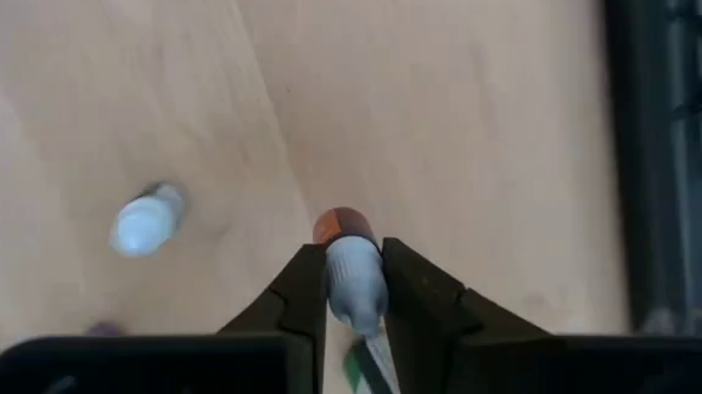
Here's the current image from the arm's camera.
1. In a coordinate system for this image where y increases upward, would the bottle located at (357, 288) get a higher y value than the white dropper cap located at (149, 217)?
no
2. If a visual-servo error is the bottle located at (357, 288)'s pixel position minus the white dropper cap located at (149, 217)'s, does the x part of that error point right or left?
right
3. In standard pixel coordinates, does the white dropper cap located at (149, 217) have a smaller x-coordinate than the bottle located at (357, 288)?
yes
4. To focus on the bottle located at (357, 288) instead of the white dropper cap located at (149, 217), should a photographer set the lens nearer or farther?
nearer
